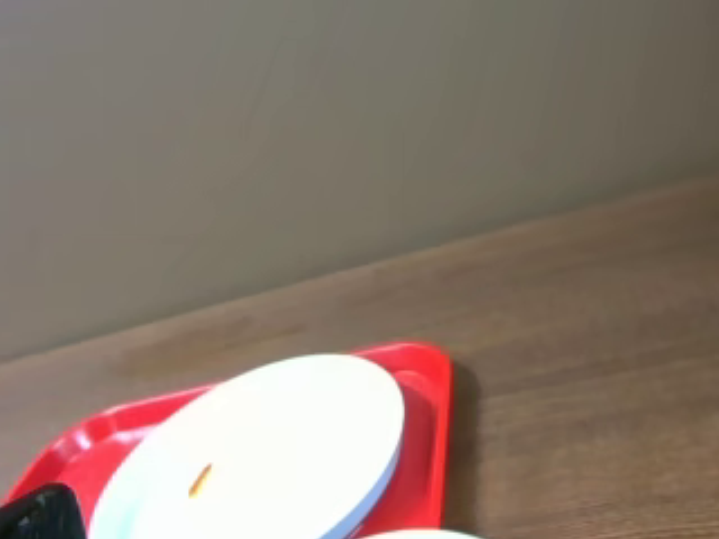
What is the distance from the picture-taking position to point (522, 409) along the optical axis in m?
0.403

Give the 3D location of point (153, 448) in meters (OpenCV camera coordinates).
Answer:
(-0.126, 0.111, 0.471)

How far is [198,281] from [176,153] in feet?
0.416

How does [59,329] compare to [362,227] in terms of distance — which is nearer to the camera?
[362,227]

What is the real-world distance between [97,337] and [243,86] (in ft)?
0.987

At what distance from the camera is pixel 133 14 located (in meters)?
0.603

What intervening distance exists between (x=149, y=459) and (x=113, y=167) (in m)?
0.306

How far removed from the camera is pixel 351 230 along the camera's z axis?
0.667 m

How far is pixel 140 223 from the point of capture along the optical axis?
27.24 inches

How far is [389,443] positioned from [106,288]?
17.09 inches

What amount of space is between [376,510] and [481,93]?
0.361 m

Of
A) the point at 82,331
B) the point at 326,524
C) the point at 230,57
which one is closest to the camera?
the point at 326,524

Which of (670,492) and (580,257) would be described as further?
(580,257)

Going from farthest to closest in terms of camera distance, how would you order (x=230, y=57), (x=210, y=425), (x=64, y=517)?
(x=230, y=57)
(x=210, y=425)
(x=64, y=517)

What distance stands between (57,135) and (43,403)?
0.231 metres

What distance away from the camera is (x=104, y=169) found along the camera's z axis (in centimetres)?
67.1

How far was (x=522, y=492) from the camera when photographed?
0.348 meters

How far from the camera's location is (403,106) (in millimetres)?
608

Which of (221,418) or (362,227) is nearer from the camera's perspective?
(221,418)

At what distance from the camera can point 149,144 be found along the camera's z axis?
65.5cm

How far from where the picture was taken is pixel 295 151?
63.9 centimetres

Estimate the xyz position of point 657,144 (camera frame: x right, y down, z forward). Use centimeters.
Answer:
(25.2, -10.6, 59.3)

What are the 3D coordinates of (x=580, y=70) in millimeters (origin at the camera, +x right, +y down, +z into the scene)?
(180, -162, 573)
